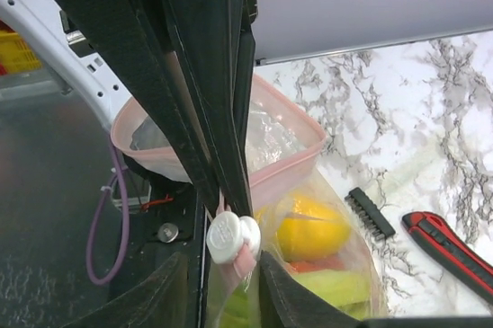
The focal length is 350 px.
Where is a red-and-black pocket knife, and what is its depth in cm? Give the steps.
Location: (430, 232)
Edge pixels: (453, 274), (473, 252)
Apparent size = √((473 − 453)² + (274 − 252)²) = 30 px
Physical size ≈ 3.2 cm
Depth = focal length × physical size ÷ apparent size = 350 × 3.2 ÷ 30 = 37.3 cm
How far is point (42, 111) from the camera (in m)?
0.688
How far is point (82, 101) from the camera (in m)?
0.677
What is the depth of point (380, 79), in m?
0.554
